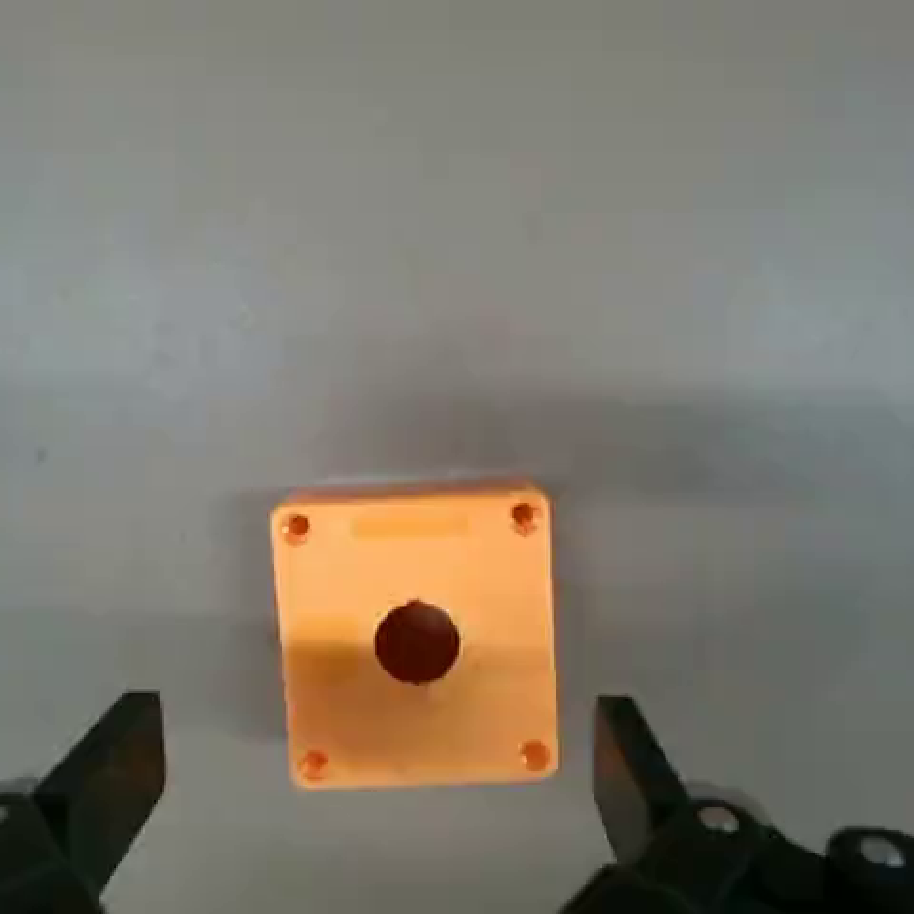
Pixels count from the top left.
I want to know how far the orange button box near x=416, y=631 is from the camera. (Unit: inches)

Roughly 8.0in.

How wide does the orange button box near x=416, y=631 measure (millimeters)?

Roughly 71mm.

